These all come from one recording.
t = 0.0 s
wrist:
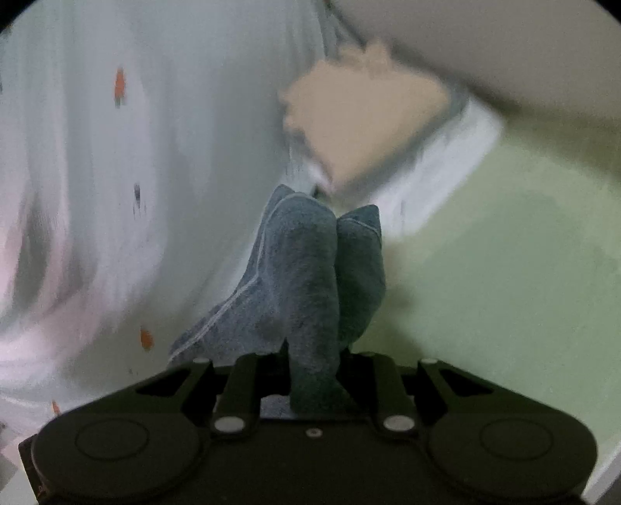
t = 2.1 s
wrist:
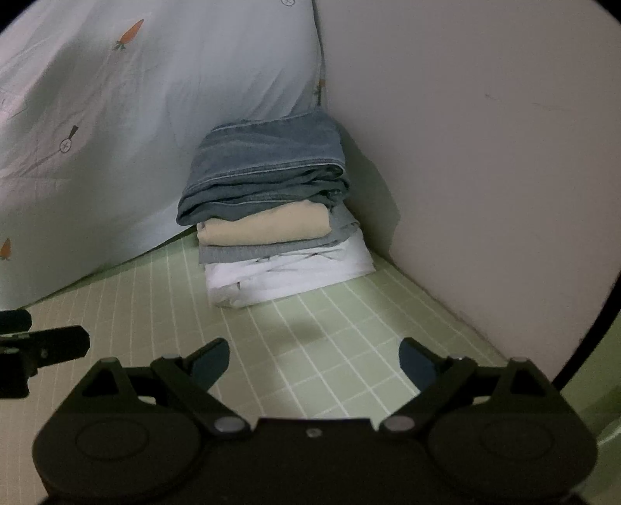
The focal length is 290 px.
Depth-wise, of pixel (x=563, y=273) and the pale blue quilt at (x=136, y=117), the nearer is pixel (x=563, y=273).
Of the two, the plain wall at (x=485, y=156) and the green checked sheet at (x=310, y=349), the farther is the green checked sheet.
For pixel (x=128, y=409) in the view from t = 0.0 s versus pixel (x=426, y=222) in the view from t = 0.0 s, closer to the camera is pixel (x=128, y=409) in the view from t = 0.0 s.
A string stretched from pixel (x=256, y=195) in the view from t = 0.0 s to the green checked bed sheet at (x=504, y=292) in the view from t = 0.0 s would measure 44.4 centimetres.
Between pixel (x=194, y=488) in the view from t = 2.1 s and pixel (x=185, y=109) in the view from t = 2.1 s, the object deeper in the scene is pixel (x=185, y=109) in the view from t = 2.1 s.
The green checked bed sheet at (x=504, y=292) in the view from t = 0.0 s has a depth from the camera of 23.7 centimetres.
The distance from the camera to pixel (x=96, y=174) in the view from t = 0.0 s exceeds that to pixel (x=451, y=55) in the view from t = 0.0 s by 4.7 centimetres.
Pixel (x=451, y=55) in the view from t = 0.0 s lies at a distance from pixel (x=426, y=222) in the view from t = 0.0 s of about 27.3 centimetres.
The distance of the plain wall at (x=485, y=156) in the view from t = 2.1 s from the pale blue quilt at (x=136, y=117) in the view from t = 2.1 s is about 53.0 centimetres.
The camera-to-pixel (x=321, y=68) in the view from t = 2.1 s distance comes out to 46.2 centimetres.
